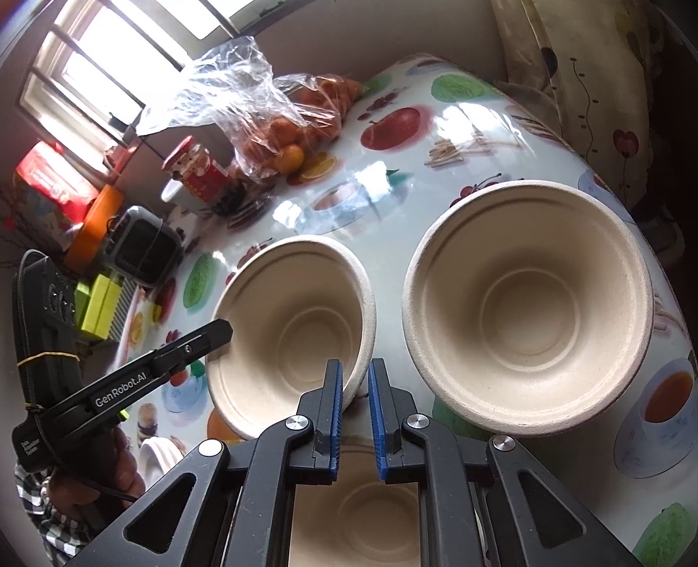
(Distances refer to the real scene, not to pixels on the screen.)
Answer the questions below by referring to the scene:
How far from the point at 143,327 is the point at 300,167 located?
40.3 cm

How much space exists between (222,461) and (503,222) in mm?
173

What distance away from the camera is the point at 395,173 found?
0.262m

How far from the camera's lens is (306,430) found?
0.074 m

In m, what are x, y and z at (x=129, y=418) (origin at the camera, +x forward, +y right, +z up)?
(0.332, -0.383, -0.228)

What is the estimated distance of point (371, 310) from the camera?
0.442 feet

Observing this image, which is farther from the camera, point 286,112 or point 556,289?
point 286,112

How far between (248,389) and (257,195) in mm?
299

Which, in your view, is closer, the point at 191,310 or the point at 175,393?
the point at 175,393

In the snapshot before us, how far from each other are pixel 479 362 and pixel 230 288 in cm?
17.6

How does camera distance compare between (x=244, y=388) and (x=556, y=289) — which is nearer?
(x=556, y=289)

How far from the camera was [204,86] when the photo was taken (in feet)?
1.034

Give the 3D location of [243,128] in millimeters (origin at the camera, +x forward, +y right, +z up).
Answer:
(331, -149, 220)

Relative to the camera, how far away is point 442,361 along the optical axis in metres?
0.127

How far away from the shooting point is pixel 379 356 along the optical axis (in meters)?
0.187

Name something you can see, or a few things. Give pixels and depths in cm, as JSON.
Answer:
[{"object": "lowest bowl", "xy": [351, 508], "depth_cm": 13.8}]

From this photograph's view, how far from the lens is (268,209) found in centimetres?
34.7

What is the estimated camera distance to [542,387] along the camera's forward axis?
114 millimetres
